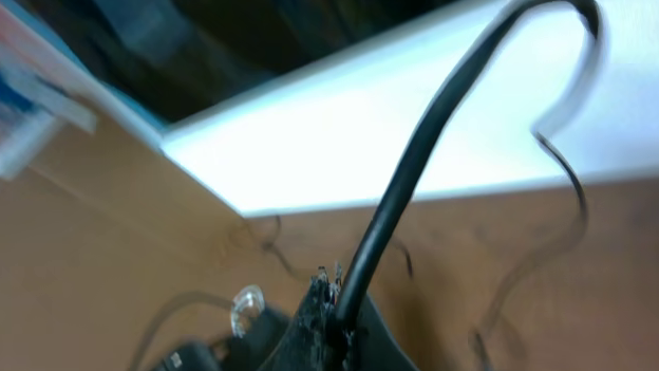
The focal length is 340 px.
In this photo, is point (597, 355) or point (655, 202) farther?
point (655, 202)

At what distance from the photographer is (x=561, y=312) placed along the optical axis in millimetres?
527

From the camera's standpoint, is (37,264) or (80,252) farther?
(80,252)

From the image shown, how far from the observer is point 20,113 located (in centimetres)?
78.7

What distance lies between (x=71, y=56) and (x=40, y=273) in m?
0.543

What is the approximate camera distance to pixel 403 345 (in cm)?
63.5

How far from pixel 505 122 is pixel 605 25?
0.188m

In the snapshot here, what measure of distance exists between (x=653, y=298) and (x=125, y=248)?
1.103m

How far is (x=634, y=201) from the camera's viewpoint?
1.834 feet

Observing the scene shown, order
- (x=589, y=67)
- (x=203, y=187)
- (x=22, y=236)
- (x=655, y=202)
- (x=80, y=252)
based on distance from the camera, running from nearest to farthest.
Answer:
1. (x=589, y=67)
2. (x=655, y=202)
3. (x=22, y=236)
4. (x=80, y=252)
5. (x=203, y=187)

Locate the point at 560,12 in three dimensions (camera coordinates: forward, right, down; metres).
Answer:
(0.430, 0.293, -0.220)

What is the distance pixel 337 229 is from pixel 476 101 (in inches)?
19.17

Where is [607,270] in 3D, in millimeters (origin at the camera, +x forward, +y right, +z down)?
(525, 431, 131)

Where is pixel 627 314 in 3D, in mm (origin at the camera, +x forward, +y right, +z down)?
(481, 422, 182)

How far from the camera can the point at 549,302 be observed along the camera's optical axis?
0.543m

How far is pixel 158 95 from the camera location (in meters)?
0.928

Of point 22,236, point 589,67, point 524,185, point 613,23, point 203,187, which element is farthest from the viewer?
point 203,187

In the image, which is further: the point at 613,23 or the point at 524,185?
the point at 524,185

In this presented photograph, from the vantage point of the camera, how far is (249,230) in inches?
45.24

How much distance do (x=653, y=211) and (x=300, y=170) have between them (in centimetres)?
69.2

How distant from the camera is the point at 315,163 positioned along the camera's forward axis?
0.847 metres

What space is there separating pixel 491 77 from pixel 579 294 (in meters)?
0.362

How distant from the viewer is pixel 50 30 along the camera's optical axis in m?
0.842
